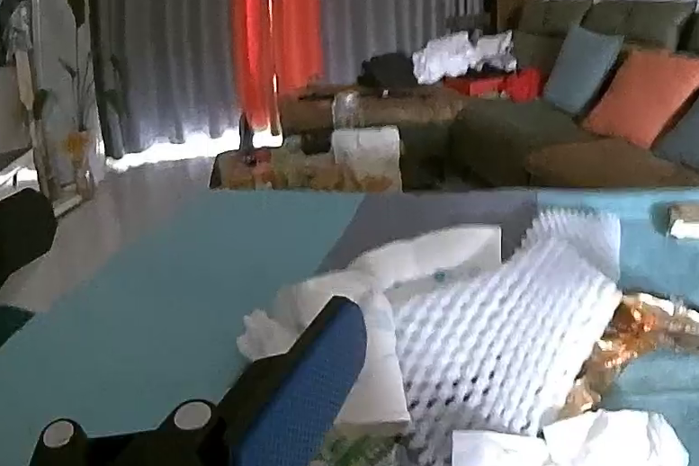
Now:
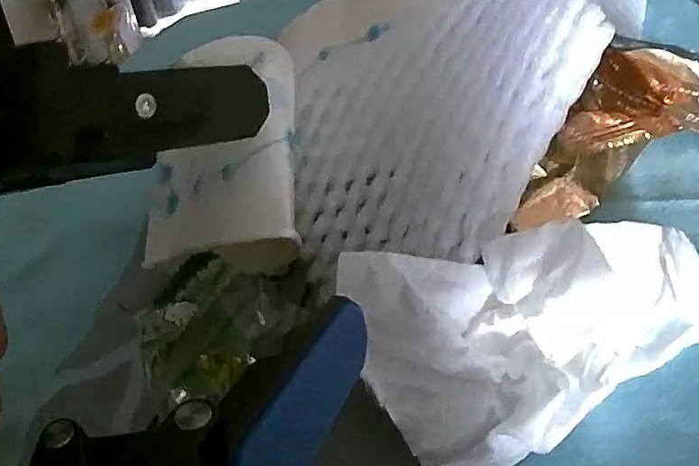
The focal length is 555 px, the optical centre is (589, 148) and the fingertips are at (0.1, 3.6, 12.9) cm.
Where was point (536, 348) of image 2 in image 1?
out of view
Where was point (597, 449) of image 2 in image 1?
out of view
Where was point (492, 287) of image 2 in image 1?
[549, 452]
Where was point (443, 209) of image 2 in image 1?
[515, 405]
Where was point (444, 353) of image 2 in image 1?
out of view
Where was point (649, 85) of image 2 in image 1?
[633, 318]
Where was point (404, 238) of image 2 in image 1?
[486, 422]
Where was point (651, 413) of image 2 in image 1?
out of view
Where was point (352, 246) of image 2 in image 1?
[446, 426]
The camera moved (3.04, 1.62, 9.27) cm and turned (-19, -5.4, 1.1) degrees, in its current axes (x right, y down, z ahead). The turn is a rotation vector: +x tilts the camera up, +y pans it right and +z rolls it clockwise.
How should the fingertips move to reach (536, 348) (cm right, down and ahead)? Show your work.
Same point in image 1: out of view, so can't triangulate
Depth ≈ 12.9 cm
Right of the camera ≈ -1.3 cm
Down from the camera ≈ 4.9 cm
Offset = (right, down, depth) - fingertips = (-1.3, 4.9, 12.9) - (0.1, 3.6, 12.9) = (-1.4, 1.3, 0.0) cm
Between the fingers? maybe
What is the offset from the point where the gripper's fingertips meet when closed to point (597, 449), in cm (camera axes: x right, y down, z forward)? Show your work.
Same point in image 1: out of view, so can't triangulate
Depth ≈ 12.5 cm
Right of the camera ≈ 0.2 cm
Down from the camera ≈ 7.6 cm
Offset = (right, down, depth) - fingertips = (0.2, 7.6, 12.5) - (0.1, 3.6, 12.9) = (0.1, 4.0, -0.4) cm
Between the fingers? no
